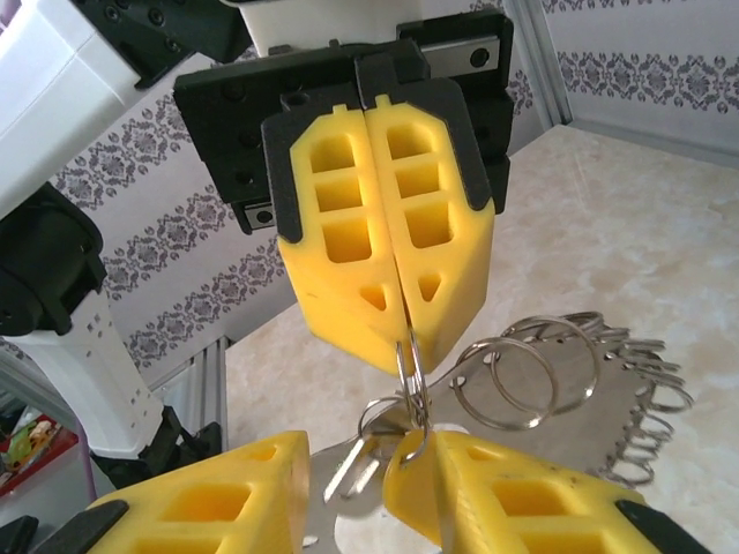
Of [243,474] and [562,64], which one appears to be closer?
[243,474]

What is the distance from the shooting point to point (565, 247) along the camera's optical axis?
0.561m

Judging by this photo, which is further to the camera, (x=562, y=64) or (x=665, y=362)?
(x=562, y=64)

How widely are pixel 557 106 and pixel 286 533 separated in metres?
0.878

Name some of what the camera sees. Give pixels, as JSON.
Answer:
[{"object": "small silvery blade", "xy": [345, 470]}]

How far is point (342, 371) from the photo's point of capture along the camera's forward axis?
607 mm

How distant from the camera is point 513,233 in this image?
2.079 feet

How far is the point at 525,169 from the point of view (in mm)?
734

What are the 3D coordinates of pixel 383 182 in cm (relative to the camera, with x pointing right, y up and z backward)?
(0.3, 2.4, -10.8)

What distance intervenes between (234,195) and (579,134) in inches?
28.36

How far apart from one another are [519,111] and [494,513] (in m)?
0.857

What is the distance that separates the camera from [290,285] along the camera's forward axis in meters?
0.838

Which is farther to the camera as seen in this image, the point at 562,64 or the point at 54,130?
the point at 562,64

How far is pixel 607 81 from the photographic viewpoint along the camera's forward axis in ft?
2.209

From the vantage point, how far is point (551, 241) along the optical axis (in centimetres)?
58.2

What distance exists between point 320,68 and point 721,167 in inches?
23.05

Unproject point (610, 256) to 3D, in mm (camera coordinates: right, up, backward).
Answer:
(274, 29, -514)

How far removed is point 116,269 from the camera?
73.4 centimetres
